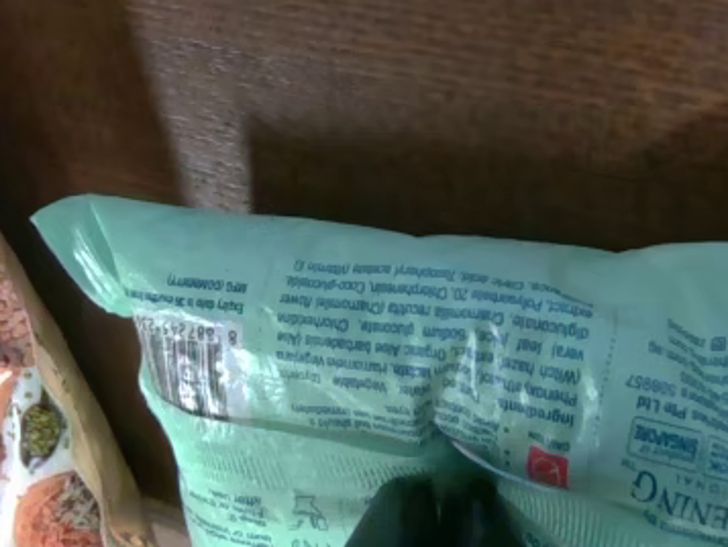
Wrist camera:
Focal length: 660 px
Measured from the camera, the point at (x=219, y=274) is 3.6 in away.
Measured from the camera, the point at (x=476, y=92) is 3.8 in away.
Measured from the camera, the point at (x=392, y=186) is 4.3 in away.
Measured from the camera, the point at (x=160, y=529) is 6.1 in away.
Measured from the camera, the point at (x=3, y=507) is 5.8 in away.
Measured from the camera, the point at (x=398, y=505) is 3.2 in away.
